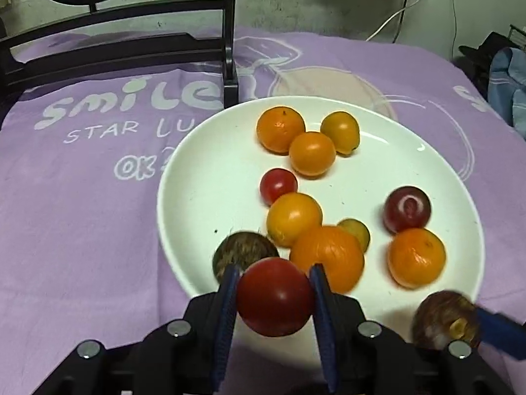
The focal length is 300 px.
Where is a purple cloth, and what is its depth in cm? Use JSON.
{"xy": [26, 217], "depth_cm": 19.9}
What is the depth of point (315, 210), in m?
0.198
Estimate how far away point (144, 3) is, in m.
0.283
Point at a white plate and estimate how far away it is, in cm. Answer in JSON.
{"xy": [199, 197], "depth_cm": 22.6}
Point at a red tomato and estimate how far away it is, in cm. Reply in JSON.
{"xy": [275, 296], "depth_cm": 10.2}
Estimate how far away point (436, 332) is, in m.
0.116
